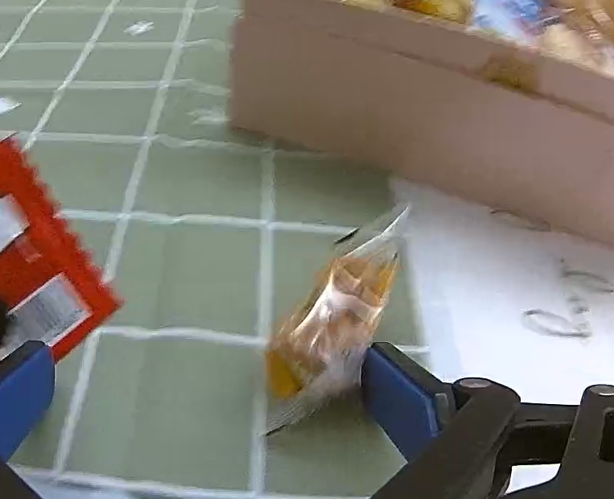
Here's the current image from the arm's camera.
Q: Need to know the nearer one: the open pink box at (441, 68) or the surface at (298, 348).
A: Should be the surface at (298, 348).
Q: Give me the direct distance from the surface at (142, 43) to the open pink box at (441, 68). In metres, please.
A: Around 0.17 m.
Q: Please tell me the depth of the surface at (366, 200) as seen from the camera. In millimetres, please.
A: Approximately 221 mm.
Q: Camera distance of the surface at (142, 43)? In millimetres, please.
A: Roughly 300 mm.
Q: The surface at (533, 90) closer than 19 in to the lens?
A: Yes.
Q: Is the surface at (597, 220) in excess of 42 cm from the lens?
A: No.
